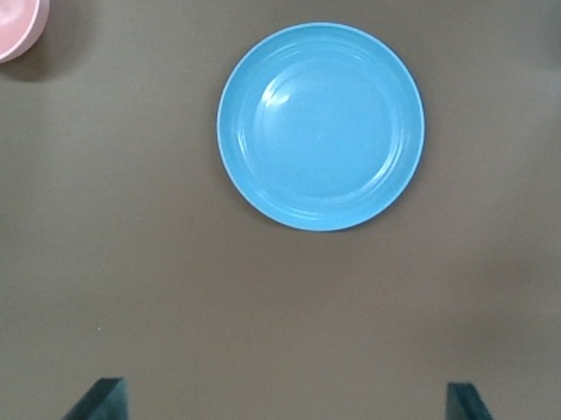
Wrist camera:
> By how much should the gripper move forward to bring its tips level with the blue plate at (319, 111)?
Approx. 391 mm.
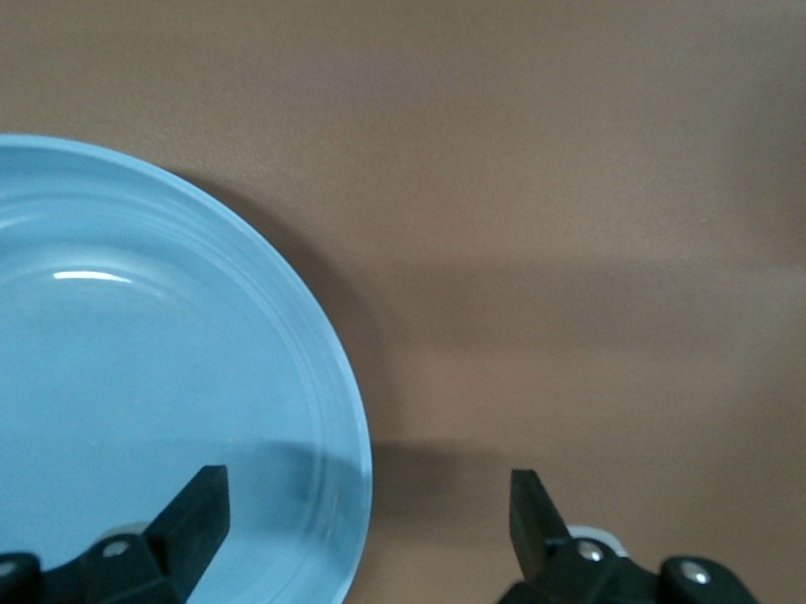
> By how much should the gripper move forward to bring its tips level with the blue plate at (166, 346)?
Approx. 6 mm.
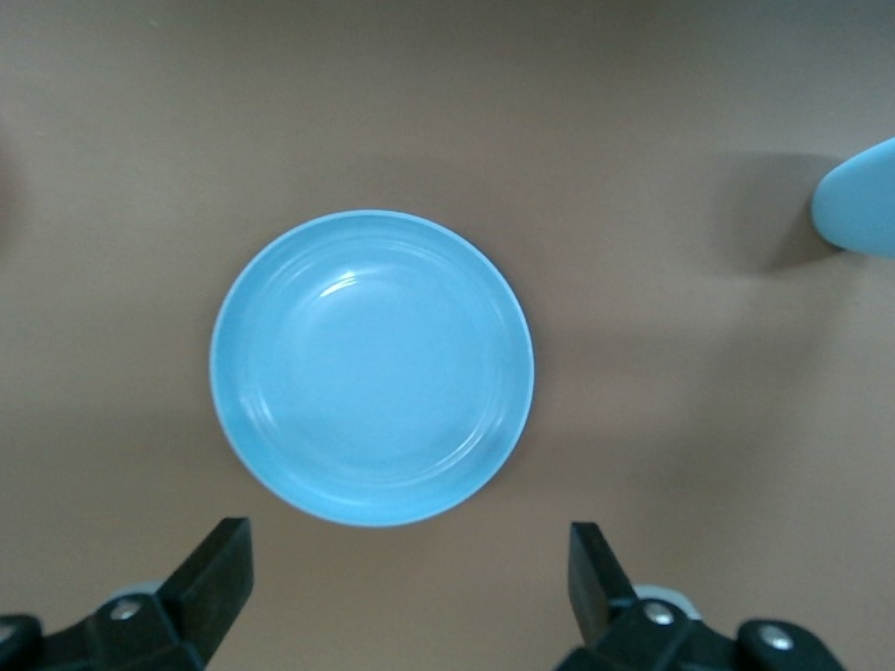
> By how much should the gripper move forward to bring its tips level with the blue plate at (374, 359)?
Approx. 193 mm.
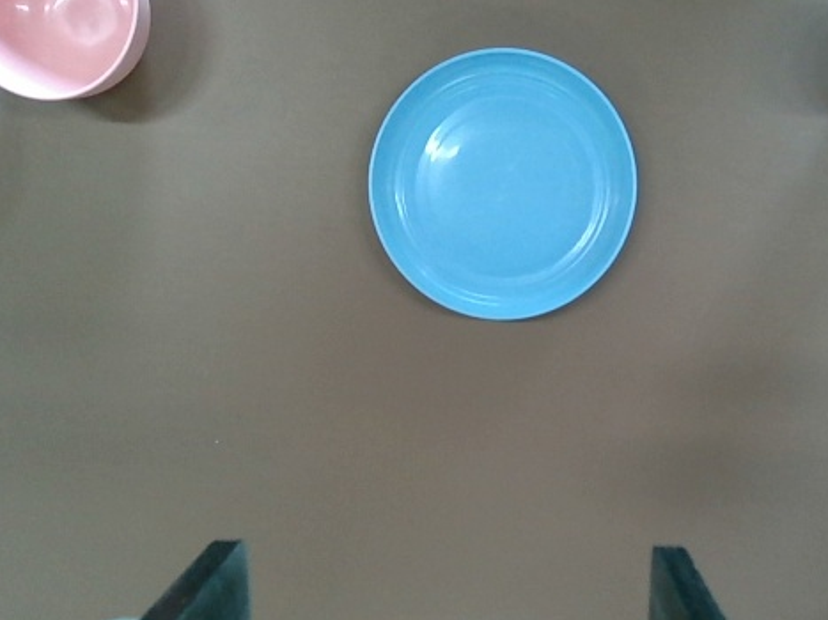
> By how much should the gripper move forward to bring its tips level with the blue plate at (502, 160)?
Approx. 381 mm.
